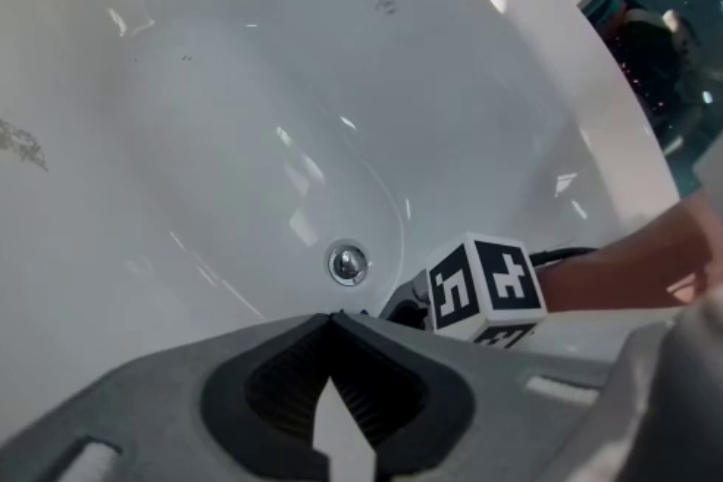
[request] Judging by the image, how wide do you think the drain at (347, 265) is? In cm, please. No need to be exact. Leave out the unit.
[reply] 7
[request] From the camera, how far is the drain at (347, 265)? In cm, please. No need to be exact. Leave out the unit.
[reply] 37
